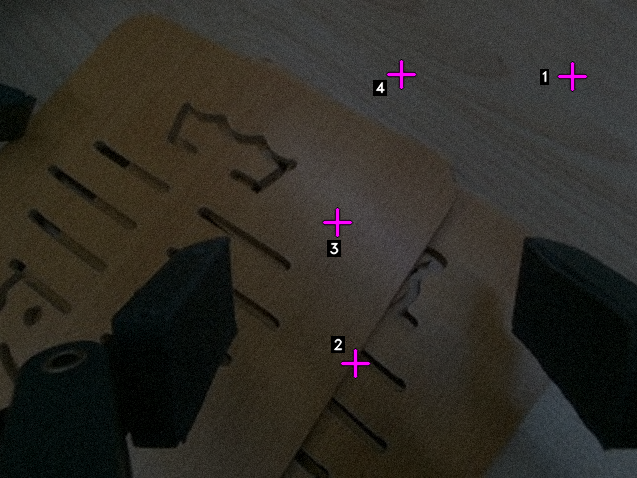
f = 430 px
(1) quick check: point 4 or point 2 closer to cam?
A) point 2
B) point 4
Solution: A
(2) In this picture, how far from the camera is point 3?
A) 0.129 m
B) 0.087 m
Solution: A
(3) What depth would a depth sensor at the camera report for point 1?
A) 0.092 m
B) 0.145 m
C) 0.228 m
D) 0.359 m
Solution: B
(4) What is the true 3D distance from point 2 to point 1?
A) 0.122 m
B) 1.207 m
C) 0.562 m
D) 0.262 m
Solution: A
